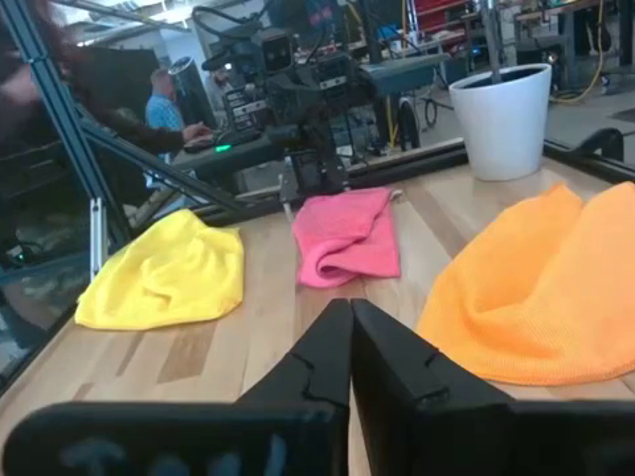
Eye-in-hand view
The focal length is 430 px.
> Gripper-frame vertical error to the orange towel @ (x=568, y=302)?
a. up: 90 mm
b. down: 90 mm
b.
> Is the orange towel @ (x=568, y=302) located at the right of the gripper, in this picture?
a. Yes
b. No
a.
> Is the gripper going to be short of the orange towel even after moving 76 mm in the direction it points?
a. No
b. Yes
b.
